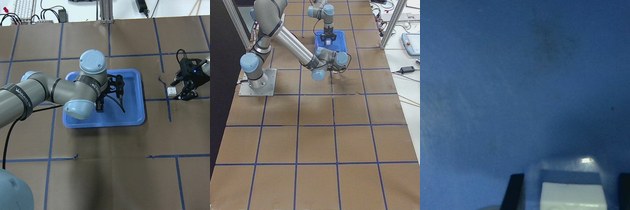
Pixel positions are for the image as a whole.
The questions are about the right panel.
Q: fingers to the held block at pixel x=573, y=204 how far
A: 2.5 centimetres
